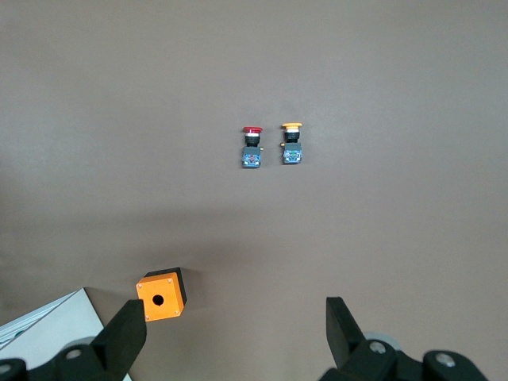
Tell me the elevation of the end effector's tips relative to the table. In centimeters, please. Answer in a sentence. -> The tips are 46.6 cm up.
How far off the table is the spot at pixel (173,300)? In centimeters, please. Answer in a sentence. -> Its height is 6.3 cm.
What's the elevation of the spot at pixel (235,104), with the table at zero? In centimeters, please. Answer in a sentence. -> It's 0.0 cm up.
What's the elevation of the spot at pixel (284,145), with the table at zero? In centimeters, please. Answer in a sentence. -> Its height is 2.6 cm.
